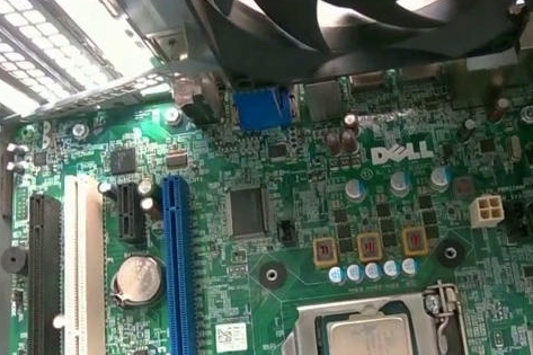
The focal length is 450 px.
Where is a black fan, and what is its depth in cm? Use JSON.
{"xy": [281, 24], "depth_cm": 13.4}
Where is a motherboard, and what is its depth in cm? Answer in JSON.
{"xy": [218, 277], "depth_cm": 19.0}
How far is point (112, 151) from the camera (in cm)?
20.3
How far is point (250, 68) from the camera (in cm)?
13.7
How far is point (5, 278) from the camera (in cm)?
19.7
